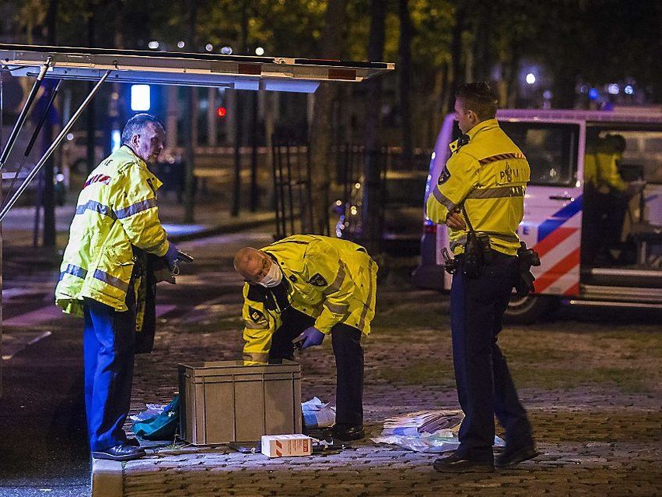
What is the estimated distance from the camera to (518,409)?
706cm

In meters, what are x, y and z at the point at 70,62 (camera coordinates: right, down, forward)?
(-1.39, -0.99, 6.84)

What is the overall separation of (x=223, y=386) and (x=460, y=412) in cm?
167

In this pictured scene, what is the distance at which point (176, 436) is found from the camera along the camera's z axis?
7.32 meters

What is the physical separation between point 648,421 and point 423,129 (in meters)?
45.6

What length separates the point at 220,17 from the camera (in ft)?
112

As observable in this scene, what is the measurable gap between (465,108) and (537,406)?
8.83 feet

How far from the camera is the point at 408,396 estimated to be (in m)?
9.09

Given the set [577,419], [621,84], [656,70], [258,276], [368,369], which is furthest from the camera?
[621,84]

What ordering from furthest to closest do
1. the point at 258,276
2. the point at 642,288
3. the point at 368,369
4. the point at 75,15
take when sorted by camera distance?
1. the point at 75,15
2. the point at 642,288
3. the point at 368,369
4. the point at 258,276

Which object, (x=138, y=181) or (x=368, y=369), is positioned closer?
(x=138, y=181)

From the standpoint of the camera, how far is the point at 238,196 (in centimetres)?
2860

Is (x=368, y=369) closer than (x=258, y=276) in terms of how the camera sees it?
No

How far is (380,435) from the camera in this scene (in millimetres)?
7560

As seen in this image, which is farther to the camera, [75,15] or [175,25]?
[175,25]

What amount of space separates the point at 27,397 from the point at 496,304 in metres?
4.06

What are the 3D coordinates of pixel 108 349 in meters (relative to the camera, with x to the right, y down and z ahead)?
(-1.21, 0.55, 6.99)

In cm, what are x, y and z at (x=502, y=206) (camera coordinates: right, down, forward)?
(89, -22, 669)

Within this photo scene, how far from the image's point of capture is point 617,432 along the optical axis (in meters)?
7.82

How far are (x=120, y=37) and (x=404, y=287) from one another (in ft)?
60.9

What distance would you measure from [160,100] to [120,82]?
3187 cm

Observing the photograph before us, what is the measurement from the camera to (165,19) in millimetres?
32695

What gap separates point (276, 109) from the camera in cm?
7542
